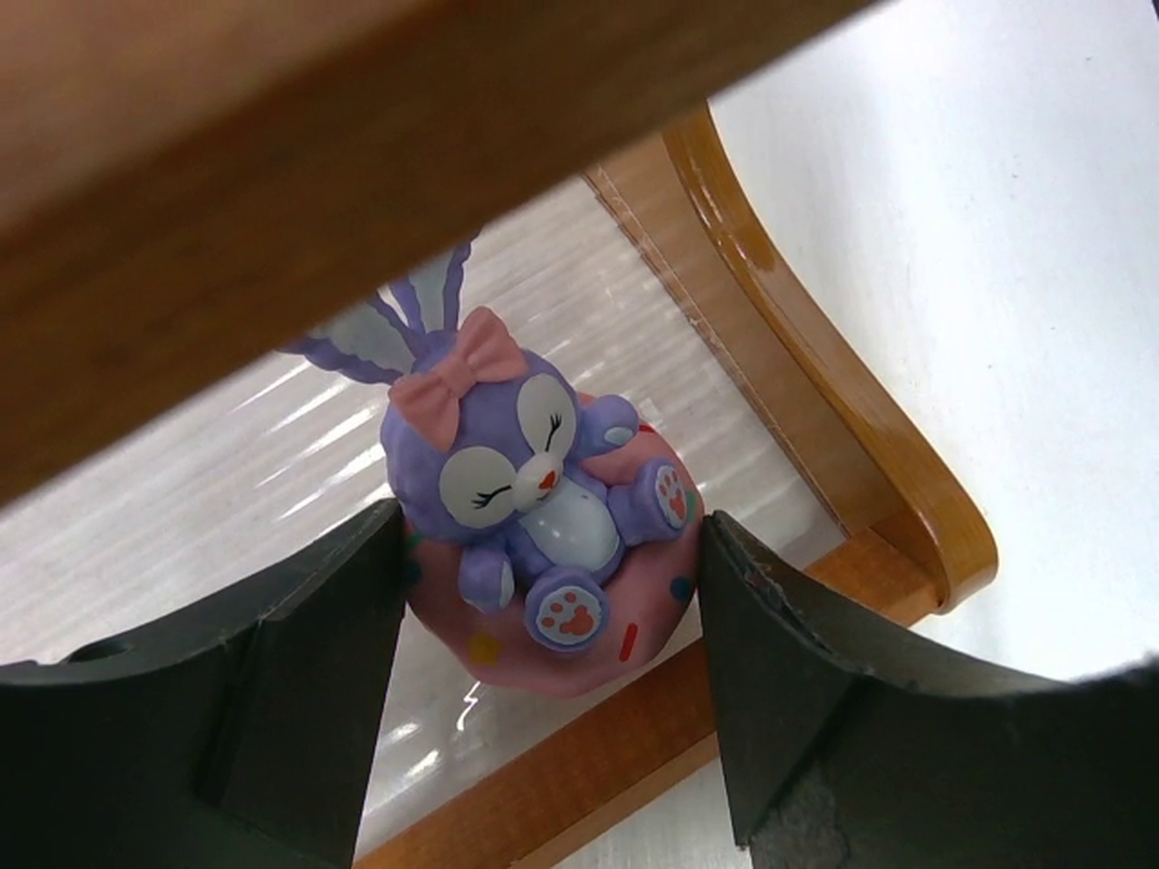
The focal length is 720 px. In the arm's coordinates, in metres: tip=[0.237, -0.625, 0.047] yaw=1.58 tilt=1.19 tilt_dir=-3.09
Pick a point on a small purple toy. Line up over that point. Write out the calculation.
Small purple toy: pixel (489, 435)
Going straight down, the gripper lands at: (551, 524)
Gap right in the image ≈ -0.005 m
Gap up in the image ≈ 0.006 m
Image right, in the arm's axes = (cos(yaw), sin(yaw)) = (cos(1.58), sin(1.58)) = (-0.009, 1.000)
Image up, in the arm's axes = (-sin(yaw), cos(yaw)) = (-1.000, -0.009)
Move = gap right * image right + gap up * image up = -0.005 * (-0.009, 1.000) + 0.006 * (-1.000, -0.009) = (-0.006, -0.005) m
Goal = tip + move = (0.237, -0.625) + (-0.006, -0.005) = (0.231, -0.630) m
Length of the move = sqrt((-0.006)^2 + (-0.005)^2) = 0.008 m
Lined up already (within 0.02 m)? 0.008 < 0.02, so yes
